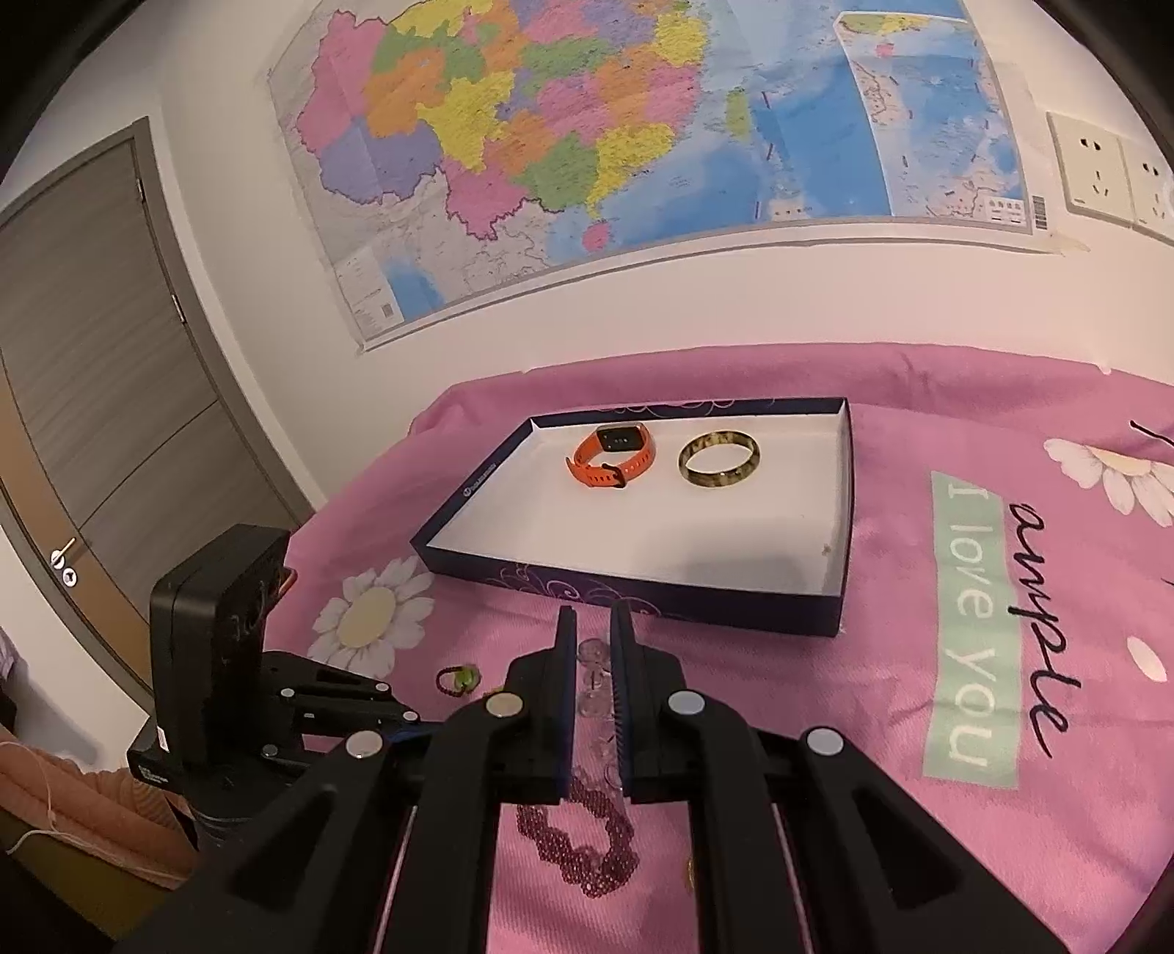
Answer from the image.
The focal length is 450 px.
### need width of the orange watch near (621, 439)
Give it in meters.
roughly 0.071 meters

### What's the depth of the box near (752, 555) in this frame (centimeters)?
roughly 25.2 centimeters

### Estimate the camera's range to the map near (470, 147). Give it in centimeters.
roughly 36.7 centimeters

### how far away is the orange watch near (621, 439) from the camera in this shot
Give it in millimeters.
roughly 381 millimeters

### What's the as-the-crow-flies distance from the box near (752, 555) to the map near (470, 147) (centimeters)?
roughly 49.8 centimeters

